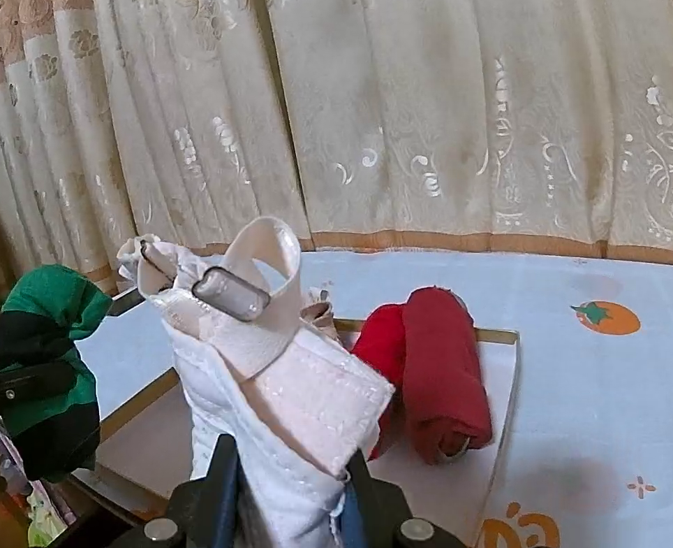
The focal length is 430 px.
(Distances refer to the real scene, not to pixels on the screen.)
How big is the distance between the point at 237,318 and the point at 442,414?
0.186 meters

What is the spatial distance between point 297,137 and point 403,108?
19.0 cm

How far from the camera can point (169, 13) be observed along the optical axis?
26.33 inches

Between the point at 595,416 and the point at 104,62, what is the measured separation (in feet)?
3.406

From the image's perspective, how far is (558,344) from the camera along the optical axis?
377mm

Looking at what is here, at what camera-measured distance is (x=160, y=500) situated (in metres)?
0.233

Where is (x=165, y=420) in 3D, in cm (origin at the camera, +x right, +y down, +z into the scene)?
(-15.2, 12.9, 34.5)

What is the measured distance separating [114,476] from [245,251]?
25.8 cm

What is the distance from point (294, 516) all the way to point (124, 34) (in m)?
0.942

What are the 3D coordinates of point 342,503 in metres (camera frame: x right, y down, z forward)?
(0.002, 0.053, 0.090)

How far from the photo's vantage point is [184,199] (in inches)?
34.15

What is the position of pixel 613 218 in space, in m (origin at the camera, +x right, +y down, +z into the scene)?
(0.413, -0.096, 0.540)

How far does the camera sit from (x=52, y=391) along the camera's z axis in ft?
0.610

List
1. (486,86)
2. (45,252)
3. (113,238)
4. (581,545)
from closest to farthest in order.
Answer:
(581,545), (486,86), (113,238), (45,252)

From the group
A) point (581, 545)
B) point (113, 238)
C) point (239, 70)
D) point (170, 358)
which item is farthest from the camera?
point (113, 238)

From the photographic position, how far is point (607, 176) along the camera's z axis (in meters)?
0.525

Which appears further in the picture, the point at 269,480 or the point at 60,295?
the point at 60,295

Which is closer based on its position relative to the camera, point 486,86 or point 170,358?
point 170,358

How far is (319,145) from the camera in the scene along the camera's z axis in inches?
27.60

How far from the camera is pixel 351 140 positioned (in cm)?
67.7

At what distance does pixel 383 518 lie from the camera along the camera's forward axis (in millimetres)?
77

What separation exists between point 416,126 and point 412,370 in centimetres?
44.6
